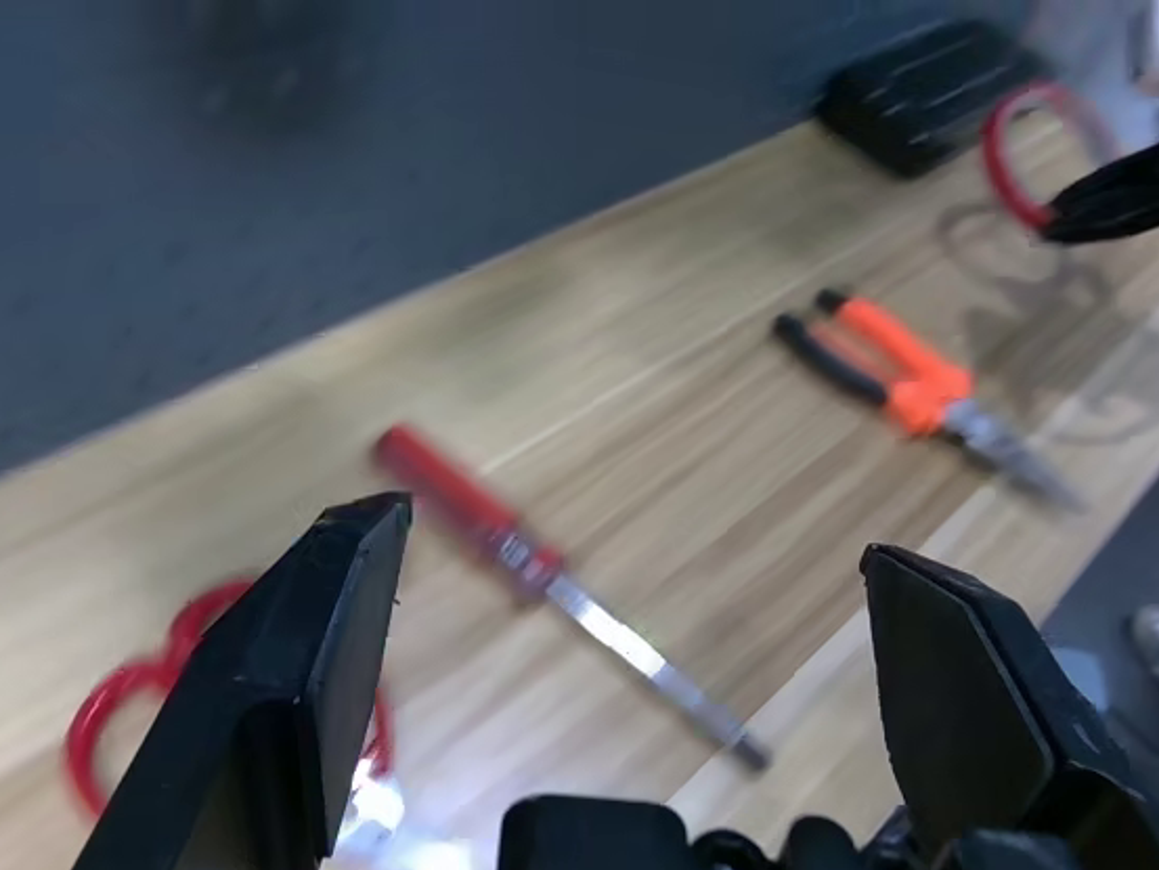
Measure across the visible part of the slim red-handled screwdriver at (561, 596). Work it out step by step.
Real size: about 16.1 cm
Edges: (385, 433), (722, 745)
Apparent size = sqrt((722 - 385)^2 + (745 - 433)^2) = 459 px
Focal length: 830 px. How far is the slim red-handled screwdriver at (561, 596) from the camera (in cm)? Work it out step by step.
Distance = focal length * real size / apparent size = 830 * 16.1 / 459 = 29.1 cm
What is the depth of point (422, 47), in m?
0.302
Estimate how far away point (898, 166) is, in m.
0.486
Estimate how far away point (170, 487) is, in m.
0.318
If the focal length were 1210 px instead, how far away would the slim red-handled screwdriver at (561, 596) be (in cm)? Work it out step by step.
Distance = focal length * real size / apparent size = 1210 * 16.1 / 459 = 42.4 cm
